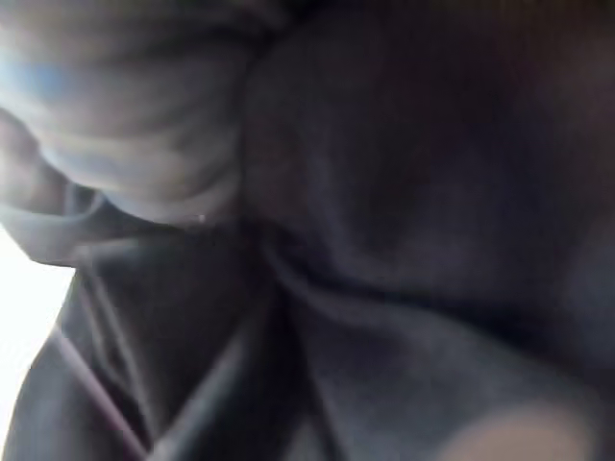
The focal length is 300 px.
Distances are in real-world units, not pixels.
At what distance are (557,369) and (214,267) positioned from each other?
3.42 inches

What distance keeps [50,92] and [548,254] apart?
116 millimetres

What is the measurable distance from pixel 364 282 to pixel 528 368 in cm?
4.0

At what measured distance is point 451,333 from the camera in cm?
7.3

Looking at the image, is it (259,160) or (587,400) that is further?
(259,160)

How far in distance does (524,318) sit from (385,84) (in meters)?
0.061

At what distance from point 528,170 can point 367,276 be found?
0.141ft

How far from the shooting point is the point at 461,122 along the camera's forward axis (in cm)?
6.8

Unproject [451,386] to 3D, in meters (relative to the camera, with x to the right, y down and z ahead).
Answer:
(0.039, 0.034, 0.074)

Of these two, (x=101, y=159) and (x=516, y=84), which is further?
(x=101, y=159)

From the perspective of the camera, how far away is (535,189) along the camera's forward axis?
0.217 ft

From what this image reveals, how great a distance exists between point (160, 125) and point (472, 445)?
0.376 feet

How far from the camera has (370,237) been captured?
0.083 m

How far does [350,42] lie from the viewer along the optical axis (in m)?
0.066

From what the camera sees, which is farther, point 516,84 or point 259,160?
point 259,160

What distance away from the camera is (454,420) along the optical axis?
0.074m

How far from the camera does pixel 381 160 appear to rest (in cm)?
8.1

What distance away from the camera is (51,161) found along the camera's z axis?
0.094 metres

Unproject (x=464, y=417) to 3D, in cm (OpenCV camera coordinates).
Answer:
(4.2, 4.2, 7.4)

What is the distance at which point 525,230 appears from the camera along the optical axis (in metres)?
0.069

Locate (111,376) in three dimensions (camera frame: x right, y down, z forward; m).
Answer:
(-0.050, 0.036, 0.084)
